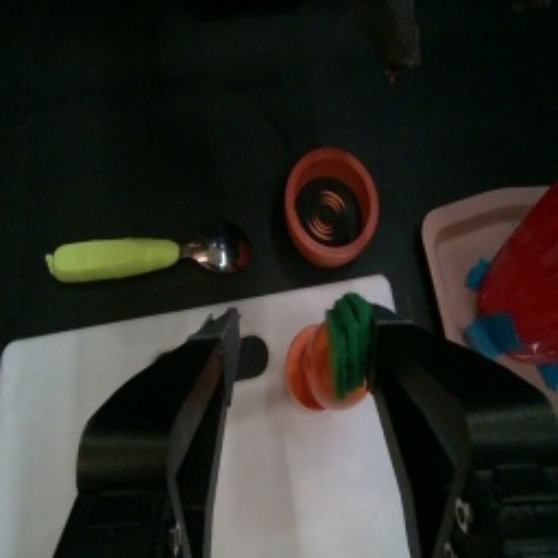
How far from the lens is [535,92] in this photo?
12.55 inches

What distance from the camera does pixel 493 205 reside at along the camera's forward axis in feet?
0.887

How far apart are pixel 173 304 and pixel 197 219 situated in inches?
2.10

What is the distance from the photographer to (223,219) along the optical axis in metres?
0.267

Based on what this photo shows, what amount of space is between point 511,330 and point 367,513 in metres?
0.131

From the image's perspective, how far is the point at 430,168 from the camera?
291 millimetres

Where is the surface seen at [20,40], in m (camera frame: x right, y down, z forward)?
(-0.233, -0.159, 0.304)

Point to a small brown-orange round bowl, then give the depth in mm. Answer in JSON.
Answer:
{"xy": [334, 203], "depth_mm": 263}

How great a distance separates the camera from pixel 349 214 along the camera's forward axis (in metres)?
0.261

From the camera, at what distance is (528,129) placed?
1.007 ft

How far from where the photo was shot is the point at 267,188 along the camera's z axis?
0.277m

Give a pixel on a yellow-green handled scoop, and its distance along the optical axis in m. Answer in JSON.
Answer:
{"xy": [136, 258], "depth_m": 0.240}

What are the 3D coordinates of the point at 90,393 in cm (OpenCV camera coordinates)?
(-12.6, 5.8, 22.6)

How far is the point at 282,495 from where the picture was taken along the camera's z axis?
217mm

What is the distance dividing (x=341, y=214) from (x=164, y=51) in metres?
0.198

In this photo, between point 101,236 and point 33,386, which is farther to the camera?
point 101,236

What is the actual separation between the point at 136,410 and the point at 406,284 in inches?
8.91

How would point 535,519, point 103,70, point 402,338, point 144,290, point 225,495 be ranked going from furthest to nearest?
point 103,70
point 144,290
point 225,495
point 402,338
point 535,519

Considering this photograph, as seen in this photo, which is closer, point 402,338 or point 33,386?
point 402,338
